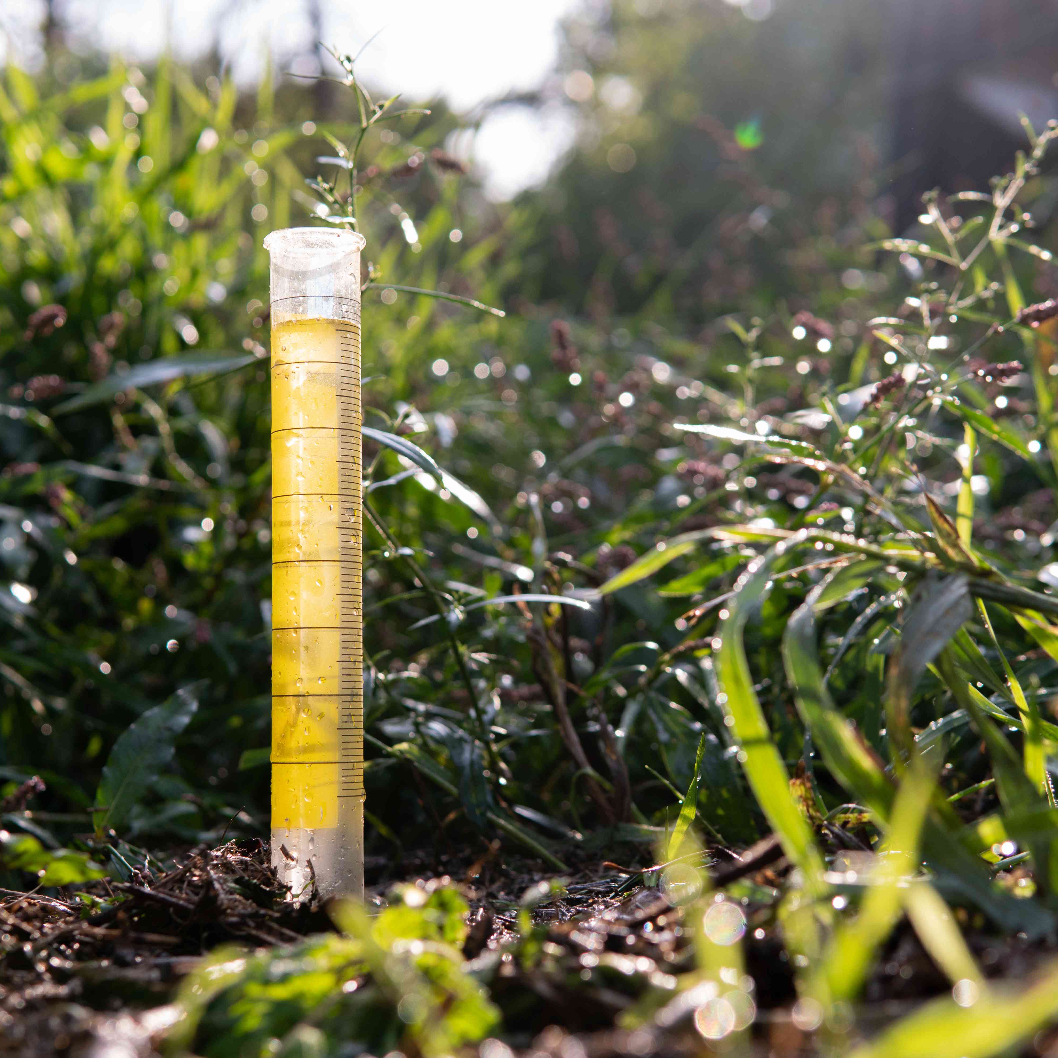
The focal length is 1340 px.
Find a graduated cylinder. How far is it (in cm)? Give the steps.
Pixel: (316, 560)
Edge pixels: (316, 229), (316, 896)
Size in the image = 896 - 229 = 667 px
Real size: about 23.3 cm
Depth = focal length * real size / size in the image = 1340 * 23.3 / 667 = 46.8 cm
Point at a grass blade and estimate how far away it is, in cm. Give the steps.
Pixel: (758, 725)
Edge pixels: (748, 565), (809, 882)
Size in the image = sqrt((809 - 748)^2 + (882 - 565)^2) = 323 px
Real size: about 7.9 cm
Depth = focal length * real size / size in the image = 1340 * 7.9 / 323 = 32.8 cm
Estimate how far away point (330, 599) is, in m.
0.467
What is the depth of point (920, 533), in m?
0.392
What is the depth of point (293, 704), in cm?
46.3
